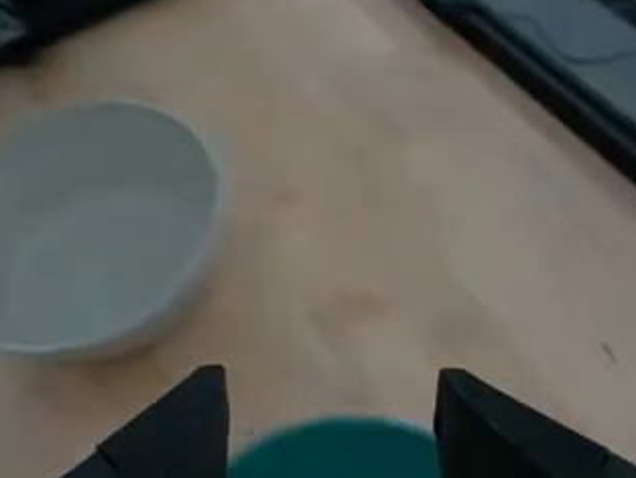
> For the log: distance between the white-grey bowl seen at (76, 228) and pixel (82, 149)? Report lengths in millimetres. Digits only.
53
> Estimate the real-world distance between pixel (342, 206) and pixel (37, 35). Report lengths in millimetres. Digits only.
308
